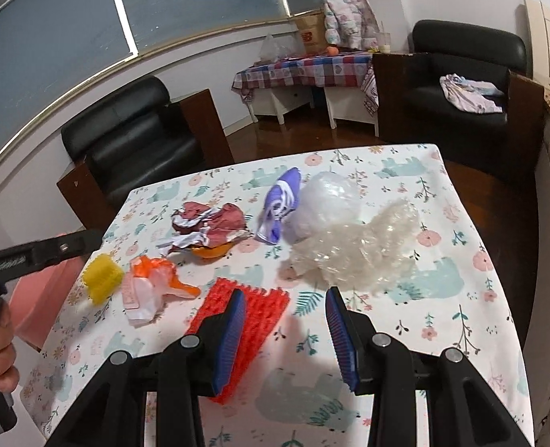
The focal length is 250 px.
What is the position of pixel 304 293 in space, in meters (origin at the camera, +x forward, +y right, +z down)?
(0.187, 0.023, 0.055)

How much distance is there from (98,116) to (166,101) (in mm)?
493

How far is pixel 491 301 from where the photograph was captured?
122 millimetres

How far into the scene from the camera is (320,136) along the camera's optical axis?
158.7 centimetres

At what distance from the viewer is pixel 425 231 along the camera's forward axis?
194 millimetres

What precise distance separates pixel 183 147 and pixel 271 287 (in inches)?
45.20

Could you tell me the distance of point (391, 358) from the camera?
0.063 metres

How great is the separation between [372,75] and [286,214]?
126.8 cm

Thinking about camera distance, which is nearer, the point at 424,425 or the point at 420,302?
the point at 424,425

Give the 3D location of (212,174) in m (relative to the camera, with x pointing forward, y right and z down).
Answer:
(0.362, -0.095, -0.075)

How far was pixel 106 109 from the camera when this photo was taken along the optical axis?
47.53 inches

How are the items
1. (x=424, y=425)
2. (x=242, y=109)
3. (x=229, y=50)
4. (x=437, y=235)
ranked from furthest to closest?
1. (x=242, y=109)
2. (x=229, y=50)
3. (x=437, y=235)
4. (x=424, y=425)

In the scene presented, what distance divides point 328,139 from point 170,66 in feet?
4.350

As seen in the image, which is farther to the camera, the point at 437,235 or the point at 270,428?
the point at 437,235

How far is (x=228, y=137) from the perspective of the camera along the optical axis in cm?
205.4

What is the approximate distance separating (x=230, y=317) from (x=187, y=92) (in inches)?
80.20

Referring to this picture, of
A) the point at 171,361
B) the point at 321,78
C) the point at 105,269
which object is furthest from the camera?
the point at 321,78

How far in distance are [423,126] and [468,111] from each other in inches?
11.21

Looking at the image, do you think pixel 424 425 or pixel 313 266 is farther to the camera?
pixel 313 266

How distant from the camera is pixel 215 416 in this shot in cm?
12.6

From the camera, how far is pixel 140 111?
133.5cm

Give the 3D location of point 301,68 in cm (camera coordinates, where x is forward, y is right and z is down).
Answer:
(140.4, 16.5, -103.6)

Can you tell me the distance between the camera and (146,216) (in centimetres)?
34.9
